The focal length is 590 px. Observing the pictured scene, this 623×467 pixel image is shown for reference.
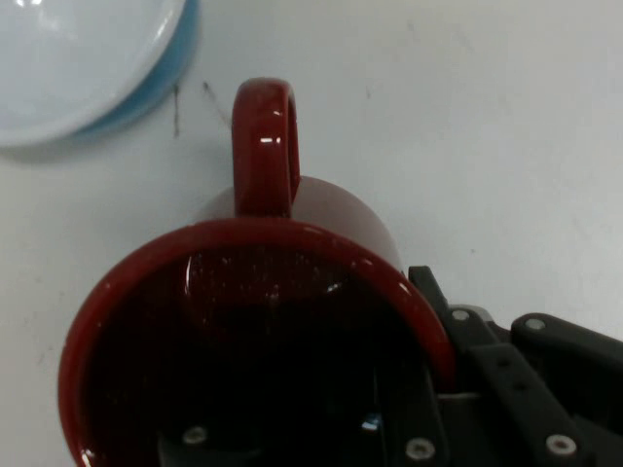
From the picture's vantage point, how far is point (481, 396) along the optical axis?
11.6 cm

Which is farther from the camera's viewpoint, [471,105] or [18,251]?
[18,251]

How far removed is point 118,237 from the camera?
0.306 m

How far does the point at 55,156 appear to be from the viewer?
0.314m

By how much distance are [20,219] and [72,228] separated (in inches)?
1.19

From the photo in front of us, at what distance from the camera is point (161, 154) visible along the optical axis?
0.994ft

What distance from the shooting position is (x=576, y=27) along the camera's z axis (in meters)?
0.276

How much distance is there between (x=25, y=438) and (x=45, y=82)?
0.187 m

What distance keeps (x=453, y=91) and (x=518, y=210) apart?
0.211 ft

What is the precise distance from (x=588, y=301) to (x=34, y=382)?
0.280 metres

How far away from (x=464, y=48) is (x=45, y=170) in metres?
0.224

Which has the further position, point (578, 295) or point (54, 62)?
point (54, 62)

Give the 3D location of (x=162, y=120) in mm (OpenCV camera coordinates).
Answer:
(-77, -58, 303)

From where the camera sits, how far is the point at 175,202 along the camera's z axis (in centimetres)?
30.1

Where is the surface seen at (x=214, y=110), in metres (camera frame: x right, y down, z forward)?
(-0.049, -0.062, 0.299)

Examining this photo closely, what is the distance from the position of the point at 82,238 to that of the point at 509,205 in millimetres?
216

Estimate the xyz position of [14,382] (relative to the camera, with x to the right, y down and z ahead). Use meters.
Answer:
(-0.158, 0.080, 0.316)

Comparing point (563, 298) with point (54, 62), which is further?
point (54, 62)

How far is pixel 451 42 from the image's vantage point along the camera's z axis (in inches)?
11.19

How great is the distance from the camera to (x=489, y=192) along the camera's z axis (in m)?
0.279

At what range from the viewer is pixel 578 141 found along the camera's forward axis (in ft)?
0.894
